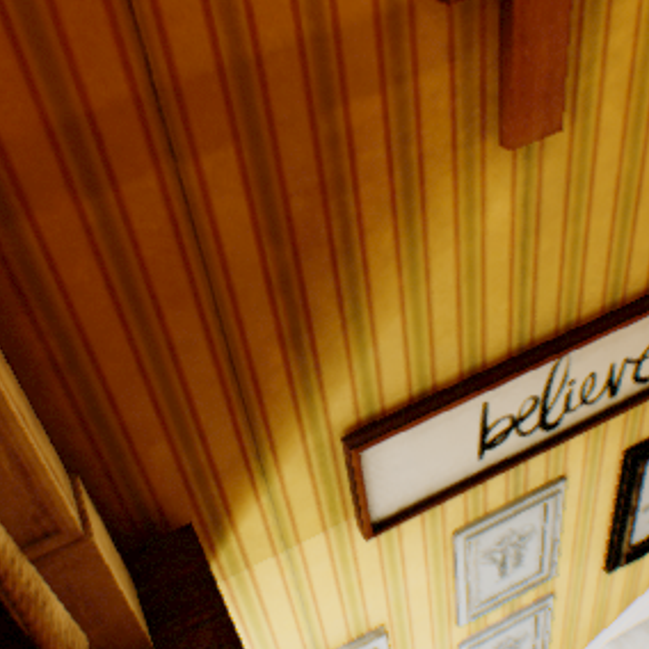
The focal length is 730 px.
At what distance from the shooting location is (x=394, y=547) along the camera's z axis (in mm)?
2416

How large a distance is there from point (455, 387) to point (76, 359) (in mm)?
1067

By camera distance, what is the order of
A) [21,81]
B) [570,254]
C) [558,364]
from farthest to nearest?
1. [558,364]
2. [570,254]
3. [21,81]

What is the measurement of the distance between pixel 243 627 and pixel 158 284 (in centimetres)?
130

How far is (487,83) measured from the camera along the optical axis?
158cm

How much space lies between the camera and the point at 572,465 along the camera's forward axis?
104 inches

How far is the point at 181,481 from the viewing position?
181 centimetres

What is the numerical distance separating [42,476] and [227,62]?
81cm

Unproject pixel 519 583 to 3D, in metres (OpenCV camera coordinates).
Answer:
(0.73, 0.99, 2.91)

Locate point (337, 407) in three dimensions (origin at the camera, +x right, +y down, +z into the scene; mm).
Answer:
(24, 215, 1927)

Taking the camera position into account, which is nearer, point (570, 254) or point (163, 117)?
point (163, 117)

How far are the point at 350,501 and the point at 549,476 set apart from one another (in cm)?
82

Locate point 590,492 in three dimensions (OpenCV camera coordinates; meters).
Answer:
(0.96, 0.61, 2.81)

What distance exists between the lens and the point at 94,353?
1.49m

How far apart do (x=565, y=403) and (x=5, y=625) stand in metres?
1.70

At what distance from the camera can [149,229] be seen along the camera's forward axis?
4.58 feet

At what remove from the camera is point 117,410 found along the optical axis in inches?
62.9

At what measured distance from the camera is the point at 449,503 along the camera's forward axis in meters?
2.42

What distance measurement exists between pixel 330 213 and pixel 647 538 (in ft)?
7.76

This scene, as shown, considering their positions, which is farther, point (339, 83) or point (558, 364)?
point (558, 364)

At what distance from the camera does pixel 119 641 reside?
5.19ft

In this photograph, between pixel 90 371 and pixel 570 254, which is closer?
pixel 90 371

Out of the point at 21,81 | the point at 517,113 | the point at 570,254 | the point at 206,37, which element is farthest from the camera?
the point at 570,254
